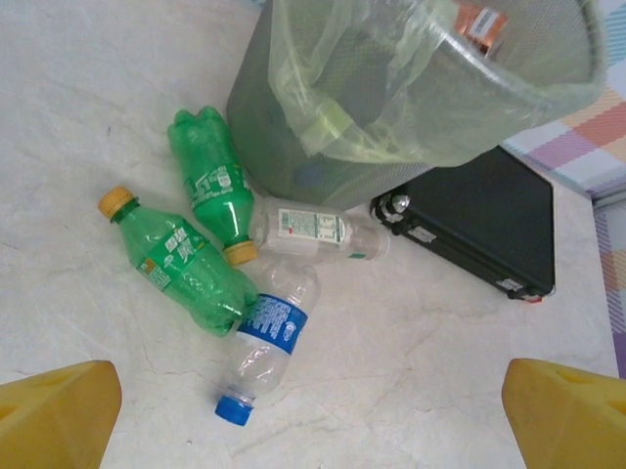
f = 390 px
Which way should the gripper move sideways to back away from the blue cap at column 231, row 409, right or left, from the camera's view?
right

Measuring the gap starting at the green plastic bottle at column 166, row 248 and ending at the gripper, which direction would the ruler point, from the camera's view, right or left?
right

